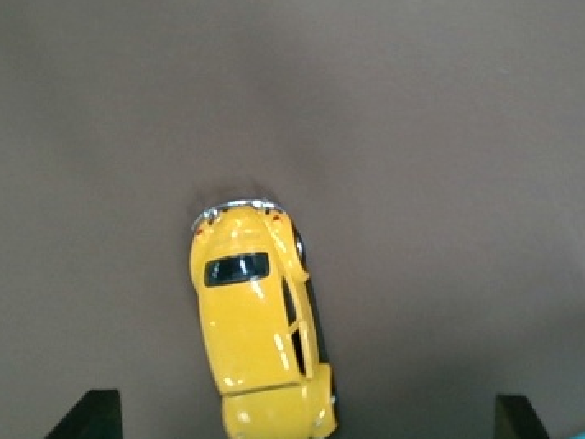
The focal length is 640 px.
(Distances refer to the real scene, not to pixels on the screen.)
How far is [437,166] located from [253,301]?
0.301 feet

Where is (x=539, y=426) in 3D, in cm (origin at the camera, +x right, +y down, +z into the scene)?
(5.1, 4.3, 12.9)

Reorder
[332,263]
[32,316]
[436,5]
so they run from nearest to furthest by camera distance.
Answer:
[436,5] → [332,263] → [32,316]

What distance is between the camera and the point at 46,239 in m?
0.28

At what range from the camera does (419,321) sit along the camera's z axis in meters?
0.27

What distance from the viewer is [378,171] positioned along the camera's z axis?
0.857ft

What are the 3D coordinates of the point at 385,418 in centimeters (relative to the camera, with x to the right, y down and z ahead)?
(4.1, 8.6, 27.9)

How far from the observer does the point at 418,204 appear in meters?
0.26

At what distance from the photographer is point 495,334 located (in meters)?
0.27

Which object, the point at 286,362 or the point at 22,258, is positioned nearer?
the point at 286,362

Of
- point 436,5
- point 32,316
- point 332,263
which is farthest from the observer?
point 32,316

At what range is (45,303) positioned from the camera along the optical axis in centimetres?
29.0

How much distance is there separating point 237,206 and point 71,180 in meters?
0.08

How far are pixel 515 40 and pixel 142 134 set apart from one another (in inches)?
6.24

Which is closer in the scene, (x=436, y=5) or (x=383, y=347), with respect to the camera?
(x=436, y=5)

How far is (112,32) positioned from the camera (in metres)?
0.27

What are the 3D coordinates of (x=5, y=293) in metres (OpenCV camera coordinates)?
(-0.124, 0.032, 0.292)

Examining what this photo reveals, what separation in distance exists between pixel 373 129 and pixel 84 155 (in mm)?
122

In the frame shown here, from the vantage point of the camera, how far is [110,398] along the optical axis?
0.15 meters

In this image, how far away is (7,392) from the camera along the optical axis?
0.985 feet

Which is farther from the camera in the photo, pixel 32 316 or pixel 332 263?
pixel 32 316

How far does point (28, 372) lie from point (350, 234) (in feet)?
0.51

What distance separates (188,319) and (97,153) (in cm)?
8.0
